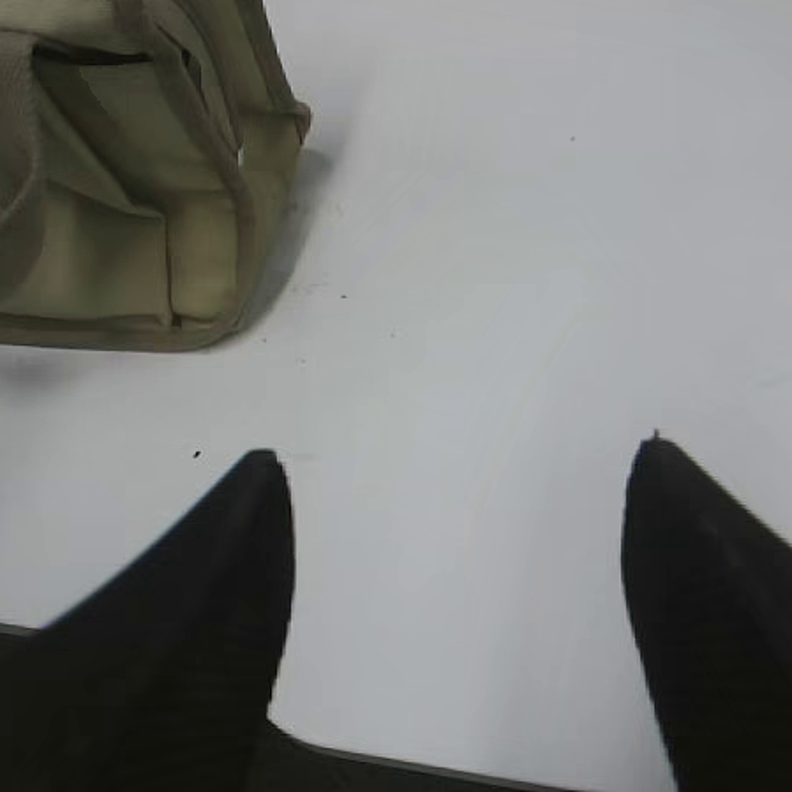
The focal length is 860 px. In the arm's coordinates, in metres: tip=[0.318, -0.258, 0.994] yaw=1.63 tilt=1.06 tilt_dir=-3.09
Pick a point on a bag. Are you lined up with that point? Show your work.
Bag: at (96, 210)
Spot straight below the gripper: (442, 787)
Error right in the picture ≈ -0.156 m
Error up in the picture ≈ 0.229 m
Picture right, in the arm's axes = (cos(yaw), sin(yaw)) = (cos(1.63), sin(1.63)) = (-0.059, 0.998)
Picture up, in the arm's axes = (-sin(yaw), cos(yaw)) = (-0.998, -0.059)
Move = error right * picture right + error up * picture up = -0.156 * (-0.059, 0.998) + 0.229 * (-0.998, -0.059) = (-0.219, -0.169) m
New position = tip + move = (0.318, -0.258) + (-0.219, -0.169) = (0.099, -0.427) m
Length of the move = sqrt((-0.219)^2 + (-0.169)^2) = 0.277 m
Lined up (within 0.02 m)? 0.277 >= 0.02, so no
